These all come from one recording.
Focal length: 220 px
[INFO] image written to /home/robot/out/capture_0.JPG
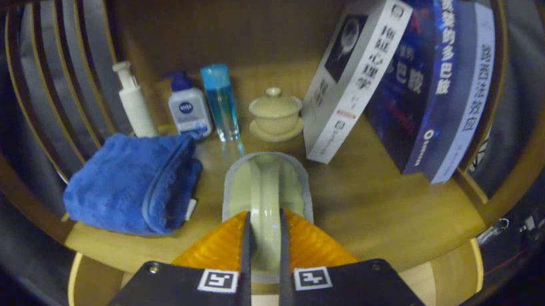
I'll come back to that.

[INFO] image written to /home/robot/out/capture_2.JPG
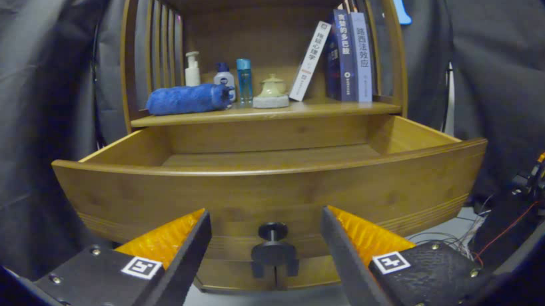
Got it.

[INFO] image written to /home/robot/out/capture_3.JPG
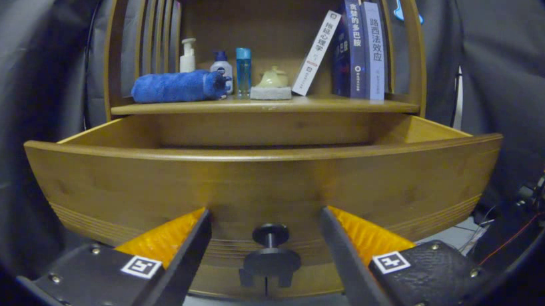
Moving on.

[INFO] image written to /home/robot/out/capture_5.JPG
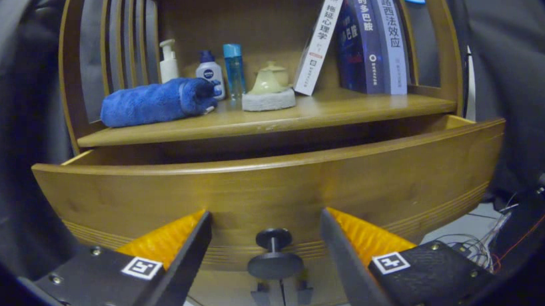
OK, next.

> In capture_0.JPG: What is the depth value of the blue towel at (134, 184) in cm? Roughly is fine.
Approximately 19 centimetres.
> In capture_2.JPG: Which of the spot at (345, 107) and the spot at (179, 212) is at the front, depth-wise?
The spot at (179, 212).
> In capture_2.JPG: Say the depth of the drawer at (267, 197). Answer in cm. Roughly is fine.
Approximately 16 centimetres.
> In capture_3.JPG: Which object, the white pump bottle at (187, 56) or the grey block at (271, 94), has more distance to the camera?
The white pump bottle.
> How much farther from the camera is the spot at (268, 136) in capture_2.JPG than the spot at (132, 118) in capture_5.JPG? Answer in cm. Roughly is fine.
21 centimetres.
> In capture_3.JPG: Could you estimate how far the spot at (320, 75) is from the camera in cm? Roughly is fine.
Approximately 59 centimetres.
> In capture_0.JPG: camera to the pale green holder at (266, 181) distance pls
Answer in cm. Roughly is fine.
Approximately 15 centimetres.
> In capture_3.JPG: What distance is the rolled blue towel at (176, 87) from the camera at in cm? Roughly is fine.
Approximately 33 centimetres.
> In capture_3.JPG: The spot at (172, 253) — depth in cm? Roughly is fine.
Approximately 9 centimetres.
